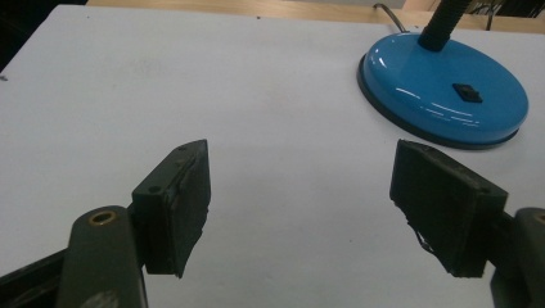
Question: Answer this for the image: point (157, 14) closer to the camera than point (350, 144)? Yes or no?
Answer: No.

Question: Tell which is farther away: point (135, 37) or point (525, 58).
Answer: point (525, 58)

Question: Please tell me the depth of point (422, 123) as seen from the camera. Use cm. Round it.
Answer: 21

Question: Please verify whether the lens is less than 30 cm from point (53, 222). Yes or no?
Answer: Yes.

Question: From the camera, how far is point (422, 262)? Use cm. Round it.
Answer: 15

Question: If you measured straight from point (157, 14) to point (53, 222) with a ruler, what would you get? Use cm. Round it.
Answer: 24

